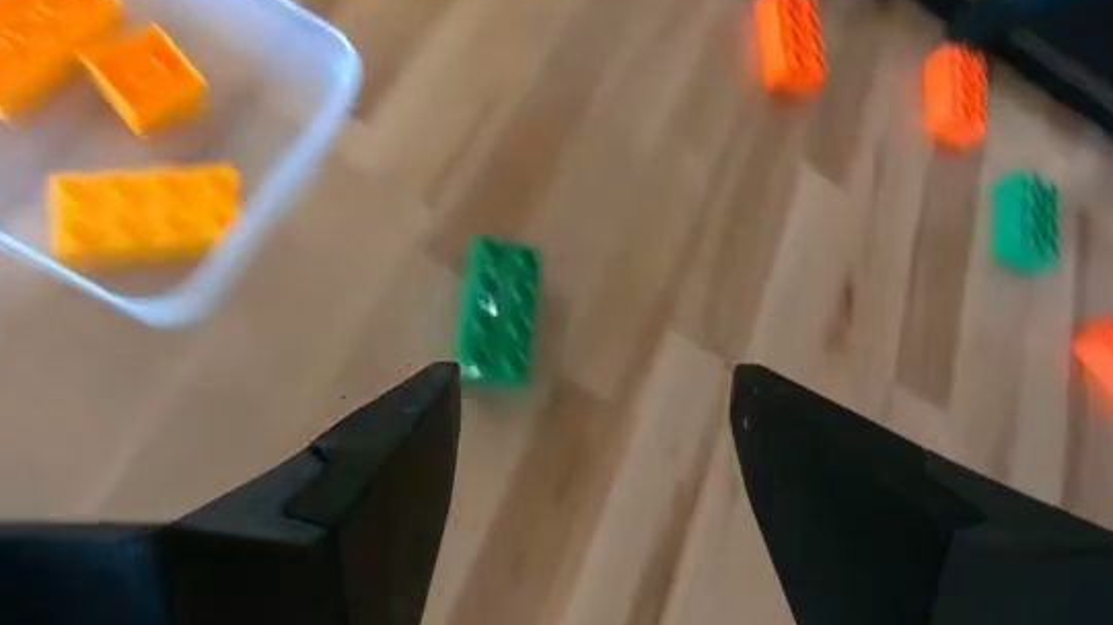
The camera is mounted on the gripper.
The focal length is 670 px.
### With y measured downward from the top of the image, whose center has the higher y number, the orange block seen at (1,52) or the yellow-orange block seen at (134,216)?
the yellow-orange block

### Looking from the camera, should the label 'the green block seen at (505,272) is on the right of the orange block seen at (1,52)' be rejected?
no

### A lid slides in horizontally and hides the green block seen at (505,272) only after hiding the yellow-orange block seen at (134,216). From which side of the image does it enter: right or left?
left

### If you rotated this photo by 180 degrees, would the green block seen at (505,272) be the lower of the two, compared with the orange block seen at (1,52)?
no

